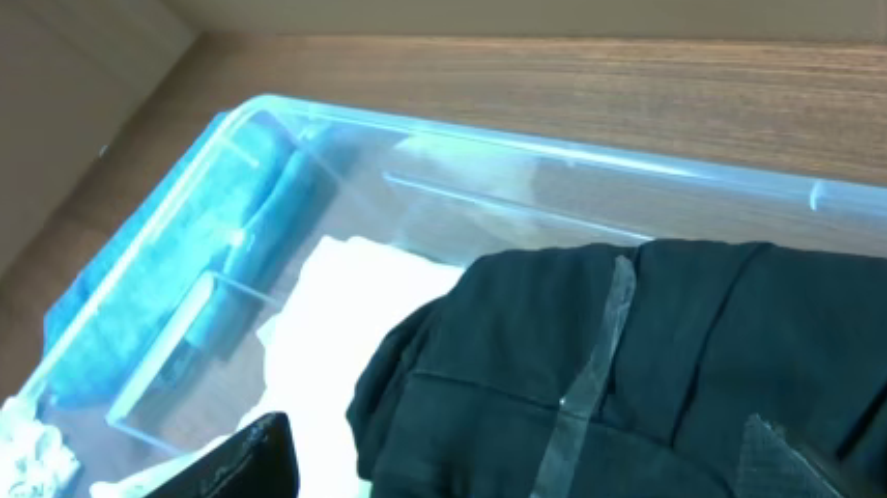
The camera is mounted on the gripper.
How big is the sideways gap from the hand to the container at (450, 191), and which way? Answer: Something like 40mm left.
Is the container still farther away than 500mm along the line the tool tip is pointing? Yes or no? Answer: no
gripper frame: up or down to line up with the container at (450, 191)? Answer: The gripper should go down.
